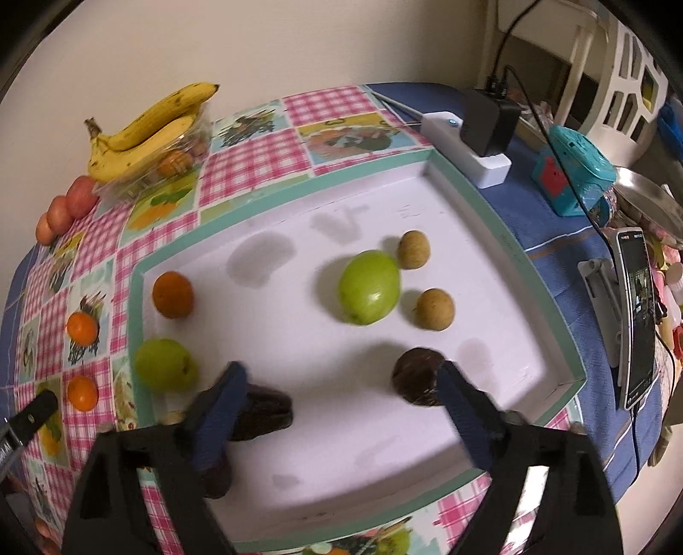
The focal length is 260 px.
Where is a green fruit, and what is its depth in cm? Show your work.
Pixel: (371, 280)
Edges: (356, 255), (382, 317)
Size in pixels = √((382 − 356)² + (317 − 255)²) = 67 px
Physical size ≈ 4.0 cm
Distance = focal length × physical size / size in pixels = 260 × 4.0 / 67 = 15.5 cm
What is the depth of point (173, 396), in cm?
15.9
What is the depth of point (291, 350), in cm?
17.0
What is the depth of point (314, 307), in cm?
18.2
